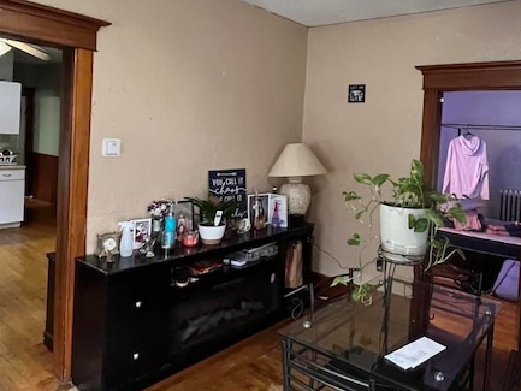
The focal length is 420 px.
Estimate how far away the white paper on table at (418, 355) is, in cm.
168.2
